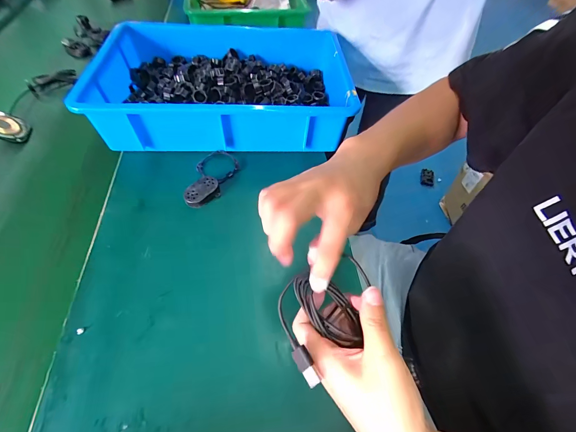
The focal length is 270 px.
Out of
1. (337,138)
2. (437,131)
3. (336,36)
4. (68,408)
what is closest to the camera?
(68,408)

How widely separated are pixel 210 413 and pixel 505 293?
323 millimetres

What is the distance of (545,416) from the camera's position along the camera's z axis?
238 millimetres

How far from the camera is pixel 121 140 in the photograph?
0.42 m

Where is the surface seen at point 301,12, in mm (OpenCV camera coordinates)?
(30, -466, 624)

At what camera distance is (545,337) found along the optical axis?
241mm

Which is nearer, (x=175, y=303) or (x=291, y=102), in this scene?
(x=175, y=303)

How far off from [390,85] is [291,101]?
0.790ft

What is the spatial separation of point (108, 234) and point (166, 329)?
154 millimetres

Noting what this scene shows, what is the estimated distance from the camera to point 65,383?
0.27m

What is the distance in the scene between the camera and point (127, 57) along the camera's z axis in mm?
524

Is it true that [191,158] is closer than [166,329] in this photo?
No

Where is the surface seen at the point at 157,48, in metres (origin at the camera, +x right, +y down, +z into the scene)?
(-0.268, -0.341, 0.555)

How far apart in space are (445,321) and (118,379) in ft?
1.21

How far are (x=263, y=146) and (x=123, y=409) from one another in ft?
1.24

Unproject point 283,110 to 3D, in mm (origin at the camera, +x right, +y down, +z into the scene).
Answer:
(-6, -150, 387)

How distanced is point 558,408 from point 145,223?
47.4cm

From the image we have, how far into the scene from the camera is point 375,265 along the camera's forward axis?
48.3 centimetres

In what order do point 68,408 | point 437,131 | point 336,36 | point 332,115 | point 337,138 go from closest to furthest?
1. point 68,408
2. point 437,131
3. point 332,115
4. point 337,138
5. point 336,36

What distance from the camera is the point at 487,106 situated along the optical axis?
28.8 cm

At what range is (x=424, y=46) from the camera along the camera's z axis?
1.680ft

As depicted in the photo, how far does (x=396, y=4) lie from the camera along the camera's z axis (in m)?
0.47

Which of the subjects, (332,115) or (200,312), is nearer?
(200,312)
